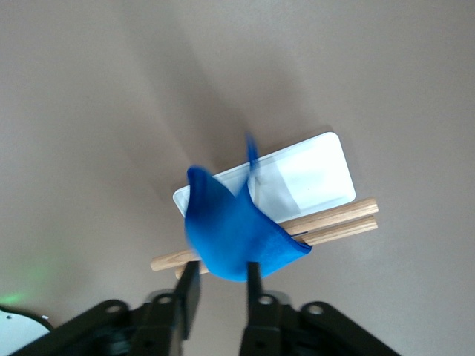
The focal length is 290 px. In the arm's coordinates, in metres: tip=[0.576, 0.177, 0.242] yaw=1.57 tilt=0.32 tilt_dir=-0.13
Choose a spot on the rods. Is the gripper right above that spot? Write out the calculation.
Rods: pixel (341, 219)
Spot straight below the gripper: (239, 154)
Gap right in the picture ≈ 0.102 m
Gap up in the picture ≈ -0.021 m
Picture right, in the arm's axes = (cos(yaw), sin(yaw)) = (cos(1.57), sin(1.57)) = (0.001, 1.000)
Picture up, in the arm's axes = (-sin(yaw), cos(yaw)) = (-1.000, 0.001)
Move = gap right * picture right + gap up * picture up = 0.102 * (0.001, 1.000) + (-0.021) * (-1.000, 0.001) = (0.021, 0.102) m
Target = tip + move = (0.576, 0.177) + (0.021, 0.102) = (0.597, 0.279) m
Length of the move = sqrt(0.021^2 + 0.102^2) = 0.104 m
Lined up (within 0.02 m)? 0.104 >= 0.02, so no
